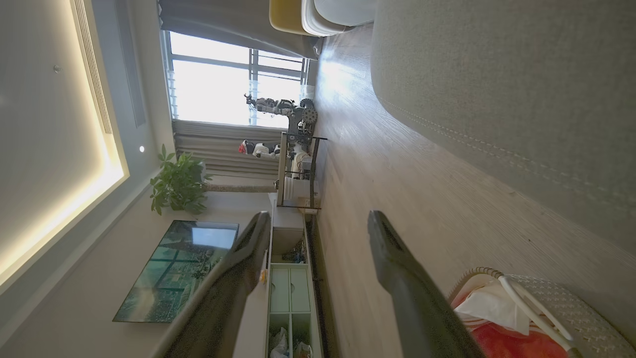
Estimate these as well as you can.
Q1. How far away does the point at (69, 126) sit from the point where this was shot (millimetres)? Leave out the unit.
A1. 2601

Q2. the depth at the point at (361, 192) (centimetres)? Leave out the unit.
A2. 138.9

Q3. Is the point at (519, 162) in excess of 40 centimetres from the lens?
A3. No.

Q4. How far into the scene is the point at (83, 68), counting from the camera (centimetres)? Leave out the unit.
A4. 269.6

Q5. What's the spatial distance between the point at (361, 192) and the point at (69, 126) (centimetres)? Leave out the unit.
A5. 325.1

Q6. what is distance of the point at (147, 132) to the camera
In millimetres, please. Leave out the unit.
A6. 3669

